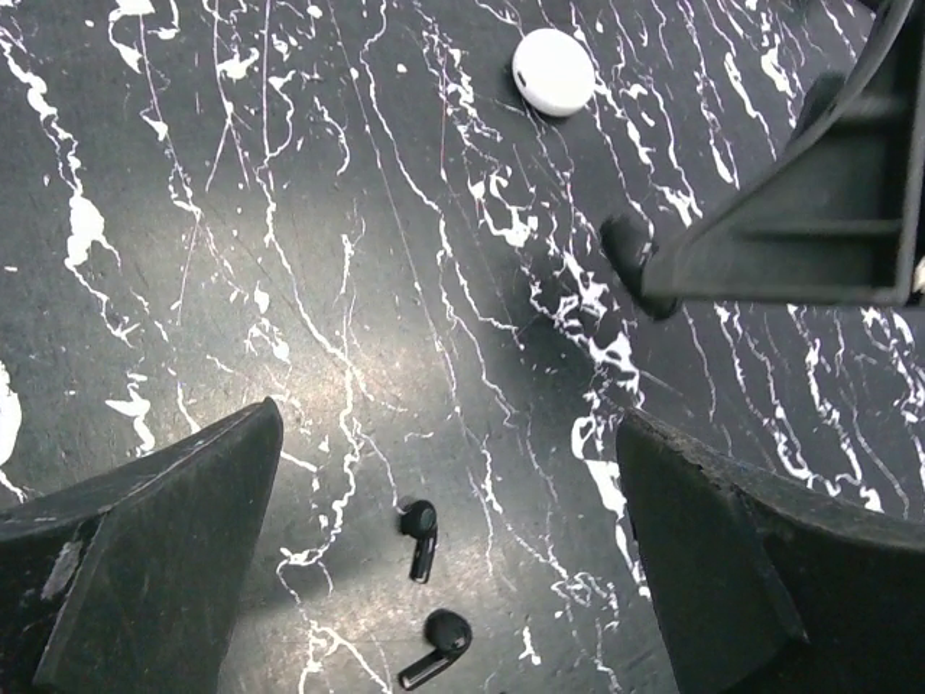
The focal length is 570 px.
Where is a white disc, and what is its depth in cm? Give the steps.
Location: (554, 71)
Edges: (521, 40), (585, 103)
Size in pixels = sqrt((585 - 521)^2 + (103 - 40)^2) = 90 px
True size: about 4.9 cm
Depth = focal length * true size / size in pixels = 570 * 4.9 / 90 = 31.0 cm
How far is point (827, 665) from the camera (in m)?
0.07
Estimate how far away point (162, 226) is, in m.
0.22
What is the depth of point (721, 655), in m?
0.09
